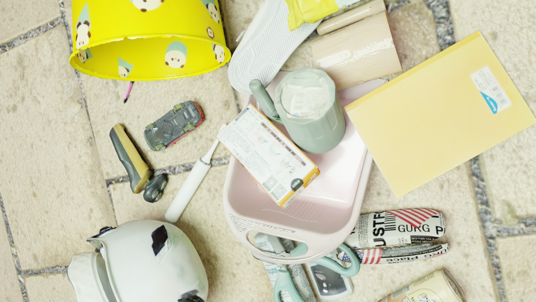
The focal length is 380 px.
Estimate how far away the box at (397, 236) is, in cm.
57.0
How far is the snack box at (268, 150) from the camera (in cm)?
55.7
